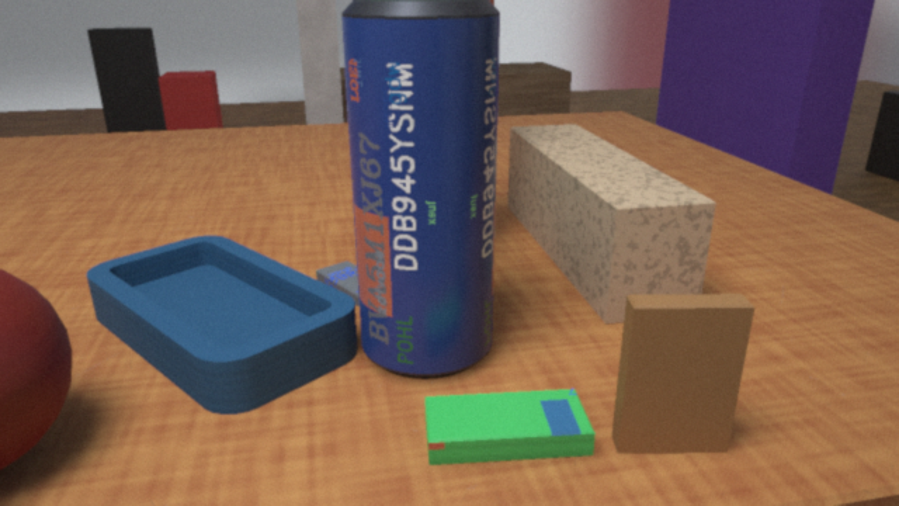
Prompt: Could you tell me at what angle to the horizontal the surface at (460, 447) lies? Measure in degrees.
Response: 88°

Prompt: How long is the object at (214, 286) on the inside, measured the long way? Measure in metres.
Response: 0.105m

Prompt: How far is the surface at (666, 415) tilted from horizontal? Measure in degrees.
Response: 90°

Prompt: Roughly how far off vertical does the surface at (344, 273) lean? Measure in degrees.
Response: 90°

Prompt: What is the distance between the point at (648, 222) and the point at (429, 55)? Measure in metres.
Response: 0.124m

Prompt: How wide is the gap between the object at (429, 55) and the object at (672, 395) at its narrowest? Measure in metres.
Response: 0.059m

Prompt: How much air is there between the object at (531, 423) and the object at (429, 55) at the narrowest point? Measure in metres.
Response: 0.021m

